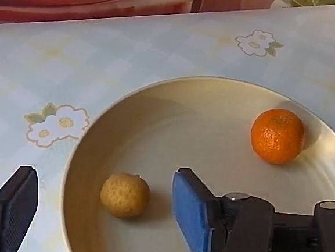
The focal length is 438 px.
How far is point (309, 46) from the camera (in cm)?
38.7
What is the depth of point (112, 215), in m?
0.244
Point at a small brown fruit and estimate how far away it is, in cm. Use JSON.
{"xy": [125, 195], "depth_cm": 23.6}
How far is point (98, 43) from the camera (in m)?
0.379
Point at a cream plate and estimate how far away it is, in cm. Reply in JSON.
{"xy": [332, 163], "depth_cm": 26.6}
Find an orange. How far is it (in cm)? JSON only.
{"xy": [277, 135], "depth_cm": 26.7}
